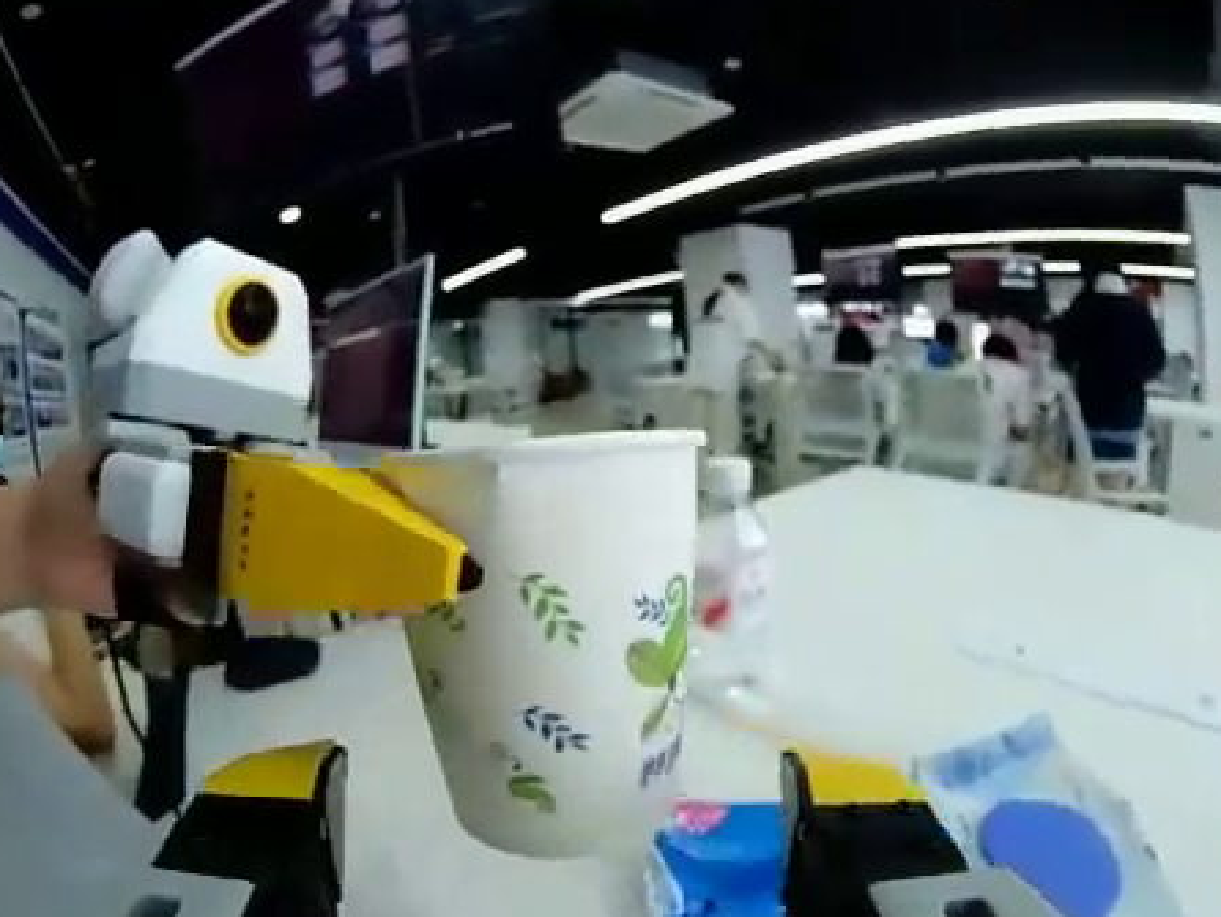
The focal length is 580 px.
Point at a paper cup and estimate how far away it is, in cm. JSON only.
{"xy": [551, 669], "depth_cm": 9.1}
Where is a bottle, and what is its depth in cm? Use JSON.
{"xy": [735, 573], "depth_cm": 36.7}
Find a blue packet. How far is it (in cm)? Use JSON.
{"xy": [715, 866], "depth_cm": 22.0}
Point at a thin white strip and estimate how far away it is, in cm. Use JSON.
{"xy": [965, 121], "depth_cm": 242.9}
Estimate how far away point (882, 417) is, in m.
2.553
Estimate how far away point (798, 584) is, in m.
0.574
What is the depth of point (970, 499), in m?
0.752
